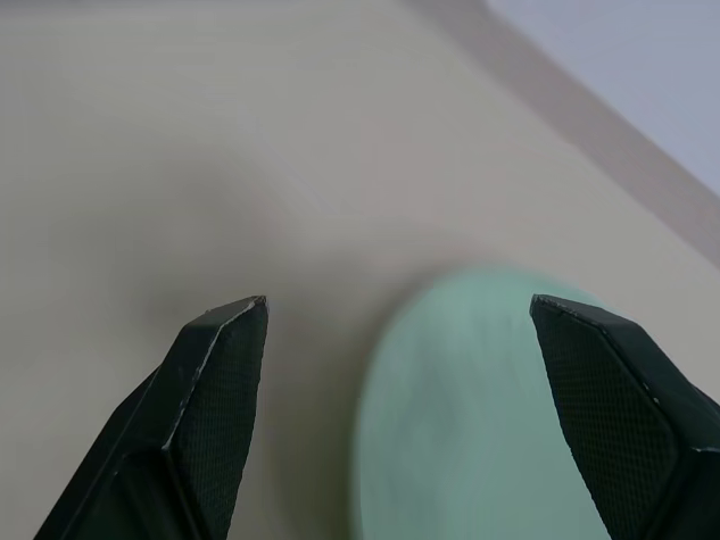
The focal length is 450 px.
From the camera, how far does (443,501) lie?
148 mm

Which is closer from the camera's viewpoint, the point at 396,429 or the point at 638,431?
the point at 638,431

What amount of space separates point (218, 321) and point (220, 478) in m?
0.03

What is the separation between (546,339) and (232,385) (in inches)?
2.56

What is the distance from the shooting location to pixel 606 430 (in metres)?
0.07

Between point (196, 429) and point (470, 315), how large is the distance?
0.17 metres

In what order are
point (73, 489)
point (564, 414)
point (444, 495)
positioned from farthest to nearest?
point (444, 495) → point (564, 414) → point (73, 489)

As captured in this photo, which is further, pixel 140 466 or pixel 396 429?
pixel 396 429

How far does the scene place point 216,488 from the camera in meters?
0.07

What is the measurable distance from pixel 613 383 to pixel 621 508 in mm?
19

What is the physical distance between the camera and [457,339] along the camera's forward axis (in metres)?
0.20

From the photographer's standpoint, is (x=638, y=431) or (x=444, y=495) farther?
(x=444, y=495)

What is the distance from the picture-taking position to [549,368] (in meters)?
0.10

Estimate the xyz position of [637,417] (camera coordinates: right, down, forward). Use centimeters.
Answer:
(4.0, 2.2, 6.4)

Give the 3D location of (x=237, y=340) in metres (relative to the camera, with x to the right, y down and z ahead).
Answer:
(-0.022, 0.013, 0.082)

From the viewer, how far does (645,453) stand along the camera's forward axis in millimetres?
63

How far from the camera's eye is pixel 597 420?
0.244 feet

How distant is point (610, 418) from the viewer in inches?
2.80

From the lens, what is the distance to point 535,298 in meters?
0.10

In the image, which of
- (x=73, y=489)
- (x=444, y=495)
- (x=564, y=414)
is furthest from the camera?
(x=444, y=495)

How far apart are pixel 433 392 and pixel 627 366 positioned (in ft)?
0.37

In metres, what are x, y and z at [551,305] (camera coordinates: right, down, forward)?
(0.040, 0.007, 0.093)

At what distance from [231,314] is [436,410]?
11.1 cm
